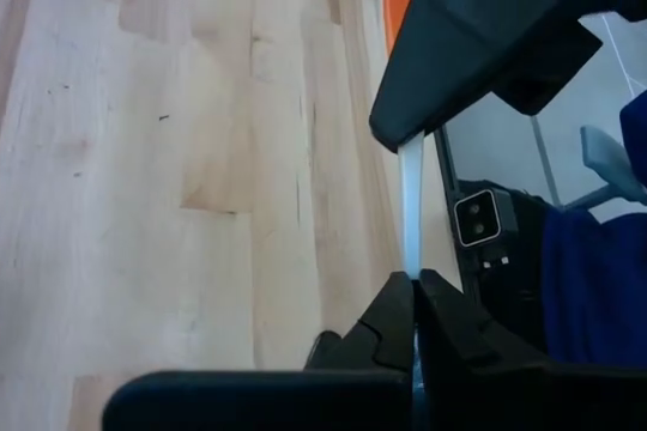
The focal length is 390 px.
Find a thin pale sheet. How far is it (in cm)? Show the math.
Pixel: (411, 205)
Edge pixels: (408, 274), (411, 139)
Span in pixels = √((411 − 408)² + (274 − 139)²) = 135 px
Actual span ≈ 3.6 cm
Distance = focal length × actual span ÷ span in pixels = 390 × 3.6 ÷ 135 = 10.4 cm
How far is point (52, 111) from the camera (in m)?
0.217
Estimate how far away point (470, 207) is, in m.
0.344
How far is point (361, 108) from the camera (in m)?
0.353
